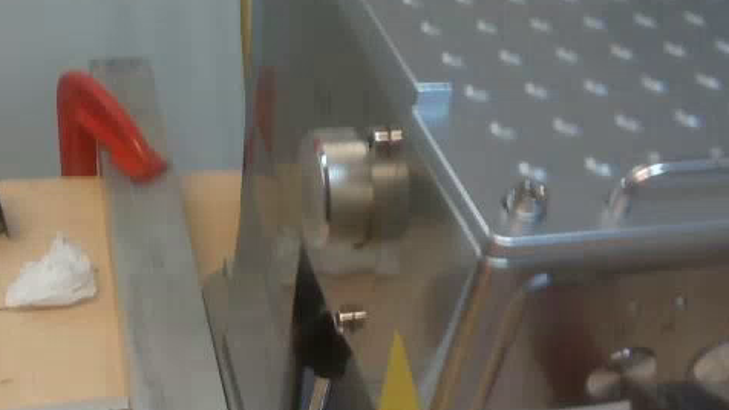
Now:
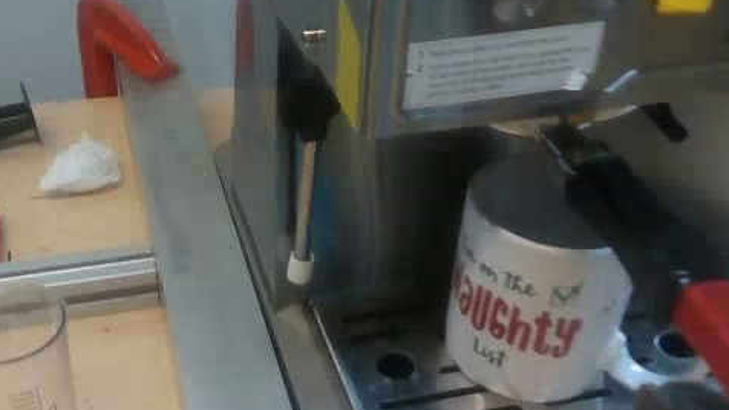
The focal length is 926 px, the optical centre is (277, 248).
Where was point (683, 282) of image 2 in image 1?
out of view
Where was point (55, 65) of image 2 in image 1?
[27, 114]
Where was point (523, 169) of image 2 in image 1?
out of view
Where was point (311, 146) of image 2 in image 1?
[324, 381]
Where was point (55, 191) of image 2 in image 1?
[24, 306]
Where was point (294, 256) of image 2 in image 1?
out of view
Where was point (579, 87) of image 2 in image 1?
out of view
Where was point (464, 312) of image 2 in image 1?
out of view
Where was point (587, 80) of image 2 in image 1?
out of view
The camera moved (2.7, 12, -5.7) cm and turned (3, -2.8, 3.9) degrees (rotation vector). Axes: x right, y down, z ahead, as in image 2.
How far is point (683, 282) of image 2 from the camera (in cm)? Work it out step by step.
Match in image 1: out of view, so can't triangulate
Estimated depth: about 30.5 cm
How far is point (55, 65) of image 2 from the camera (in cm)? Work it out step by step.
Match in image 1: (27, 114)
Lens distortion: small
With the camera's turn undone = (27, 114) rotated by (-3, 2.8, -3.9) degrees = (69, 180)
Shift in y = 180 - 65 = 115 px
Pixels from centre = 180 - 248 = -68 px
Depth = (focal length * move down - pixels from centre * move ahead) / shift = (926 * 12 - (-68) * (-5.7)) / 115 = (11112 - 387.6) / 115 = 10724.4 / 115 = 93.3 cm
